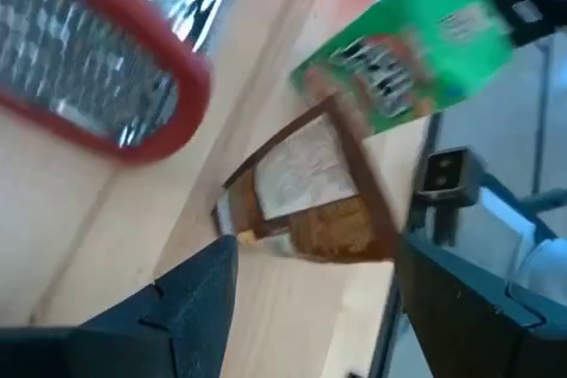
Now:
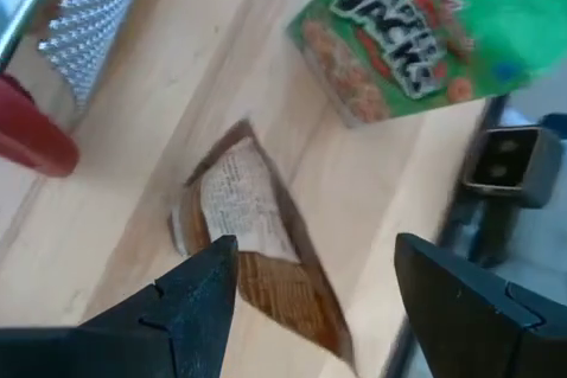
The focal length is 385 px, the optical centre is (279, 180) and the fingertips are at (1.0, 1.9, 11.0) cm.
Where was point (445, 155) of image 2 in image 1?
[401, 173]
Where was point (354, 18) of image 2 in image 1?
[347, 65]
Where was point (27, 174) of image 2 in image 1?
[106, 169]
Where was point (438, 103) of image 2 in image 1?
[407, 119]
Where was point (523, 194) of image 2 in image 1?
[460, 195]
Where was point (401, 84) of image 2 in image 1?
[379, 109]
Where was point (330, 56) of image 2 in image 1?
[326, 92]
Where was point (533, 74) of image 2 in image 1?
[468, 91]
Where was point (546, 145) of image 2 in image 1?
[470, 160]
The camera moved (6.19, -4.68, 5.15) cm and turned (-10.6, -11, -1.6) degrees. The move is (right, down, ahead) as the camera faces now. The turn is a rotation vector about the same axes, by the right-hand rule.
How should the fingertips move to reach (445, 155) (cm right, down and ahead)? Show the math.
Match in image 1: (401, 173)
Lens distortion: small
With the camera's turn undone = (401, 173) rotated by (10.6, 11, 1.6) degrees = (494, 102)
Shift in y = 102 - 155 = -53 px
Pixels from centre = 102 - 180 = -78 px
Depth = (focal length × move down - pixels from centre × move ahead) / shift = (385 × (-4.68) - (-78) × 5.15) / (-53) = (-1801.8 - (-401.7)) / (-53) = -1400.1 / (-53) = 26.4 cm
Right of the camera = (x - centre x) × depth / focal length = (445 - 279) × 26.4 / 385 = 11.4 cm
Down from the camera = (y - centre y) × depth / focal length = (155 - 180) × 26.4 / 385 = -1.7 cm
From the fingertips = (right, down, depth) - fingertips = (11.4, -1.7, 26.4) - (1.0, 1.9, 11.0) = (10.4, -3.6, 15.4) cm
Between the fingers? no
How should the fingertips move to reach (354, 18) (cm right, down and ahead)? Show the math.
Match in image 1: (347, 65)
Lens distortion: small
With the camera's turn undone = (347, 65) rotated by (10.6, 11, 1.6) degrees = (441, -25)
Shift in x = 441 - 354 = 87 px
Pixels from centre = 441 - 279 = 162 px
Depth = (focal length × move right - pixels from centre × move ahead) / shift = (385 × 6.19 - 162 × 5.15) / 87 = (2383.15 - 834.3) / 87 = 1548.85 / 87 = 17.8 cm
Right of the camera = (x - centre x) × depth / focal length = (354 - 279) × 17.8 / 385 = 3.5 cm
Down from the camera = (y - centre y) × depth / focal length = (18 - 180) × 17.8 / 385 = -7.5 cm
From the fingertips = (right, down, depth) - fingertips = (3.5, -7.5, 17.8) - (1.0, 1.9, 11.0) = (2.5, -9.4, 6.8) cm
Between the fingers? no
